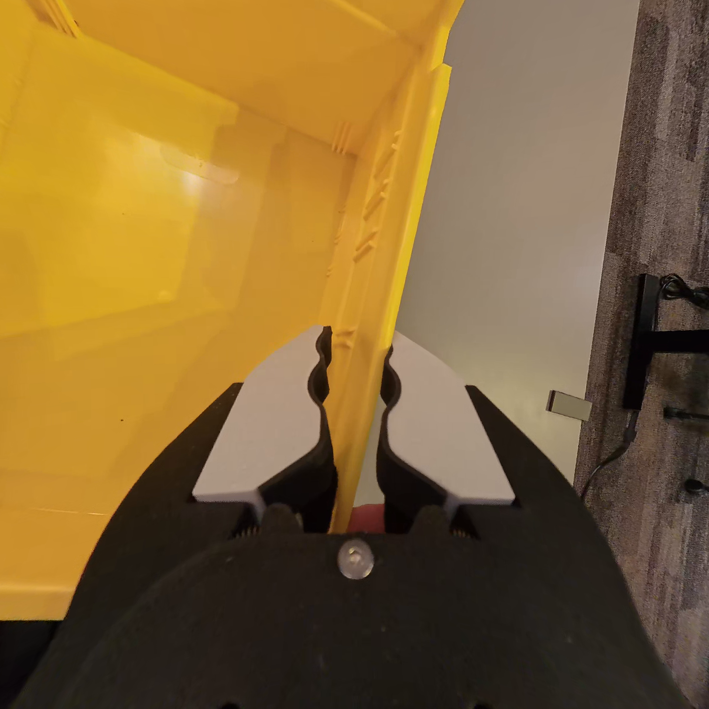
**Question:** Pick the farther one: point (255, 114) or point (579, 246). Reply in plain English.
**Answer:** Point (579, 246) is farther.

**Question:** Is point (428, 638) further back in the scene than point (81, 436)? (yes/no)
**Answer:** No

**Question:** Which has more distance from the camera: point (36, 408) or point (607, 37)? Reply in plain English.
**Answer:** I'd go with point (607, 37).

**Question:** Camera-to-point (2, 221) range? Reply in plain English.
**Answer:** Looks like 15.5 centimetres.

